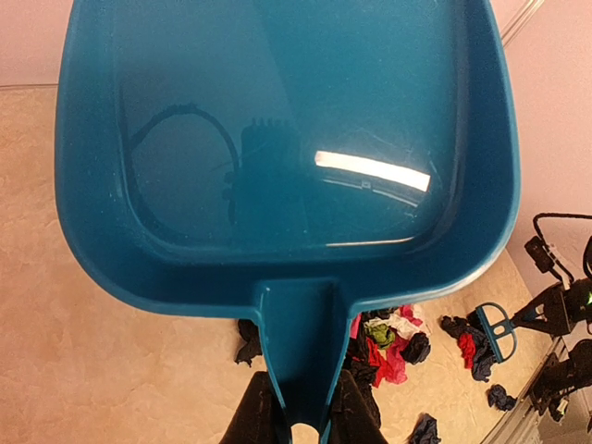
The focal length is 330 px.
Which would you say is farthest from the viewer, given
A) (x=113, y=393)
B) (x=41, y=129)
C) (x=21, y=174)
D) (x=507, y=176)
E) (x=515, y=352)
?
(x=515, y=352)

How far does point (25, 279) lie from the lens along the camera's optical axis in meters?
0.245

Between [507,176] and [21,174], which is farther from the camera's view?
[21,174]

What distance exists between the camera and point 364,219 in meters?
0.089

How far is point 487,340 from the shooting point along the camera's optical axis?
1.479 feet

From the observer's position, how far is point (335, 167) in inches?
3.45

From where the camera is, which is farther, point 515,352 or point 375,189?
point 515,352

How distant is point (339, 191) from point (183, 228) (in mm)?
44

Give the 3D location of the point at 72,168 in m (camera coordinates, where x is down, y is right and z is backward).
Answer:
(-0.013, -0.053, -0.064)

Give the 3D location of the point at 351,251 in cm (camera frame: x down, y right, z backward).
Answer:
(0.8, 1.5, -8.8)

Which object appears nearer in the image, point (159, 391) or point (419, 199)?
point (419, 199)

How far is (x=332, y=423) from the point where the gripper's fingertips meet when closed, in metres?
0.025

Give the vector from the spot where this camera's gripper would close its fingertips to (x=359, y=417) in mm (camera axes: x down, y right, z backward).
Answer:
(-5, 13, 28)

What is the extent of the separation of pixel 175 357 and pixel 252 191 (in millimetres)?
261

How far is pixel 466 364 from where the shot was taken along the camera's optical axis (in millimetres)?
439

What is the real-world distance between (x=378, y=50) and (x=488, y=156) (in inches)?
1.73

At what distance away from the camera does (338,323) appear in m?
0.070

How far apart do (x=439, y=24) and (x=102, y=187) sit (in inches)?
4.37

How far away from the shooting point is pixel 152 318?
29.3 cm

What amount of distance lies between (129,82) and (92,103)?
1.3cm

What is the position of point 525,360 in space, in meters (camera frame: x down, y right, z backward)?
(0.283, 0.472, -0.516)

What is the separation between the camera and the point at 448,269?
74mm

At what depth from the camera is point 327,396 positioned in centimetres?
7.3

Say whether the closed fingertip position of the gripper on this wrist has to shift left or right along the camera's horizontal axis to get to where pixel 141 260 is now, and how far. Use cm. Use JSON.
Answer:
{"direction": "left", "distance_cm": 4.1}

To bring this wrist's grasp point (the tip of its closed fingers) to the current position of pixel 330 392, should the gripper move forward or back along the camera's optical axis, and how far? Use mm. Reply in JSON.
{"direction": "back", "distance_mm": 22}

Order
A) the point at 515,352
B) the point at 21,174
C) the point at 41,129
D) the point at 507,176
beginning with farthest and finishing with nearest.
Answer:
1. the point at 515,352
2. the point at 41,129
3. the point at 21,174
4. the point at 507,176

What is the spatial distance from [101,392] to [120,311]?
84 mm
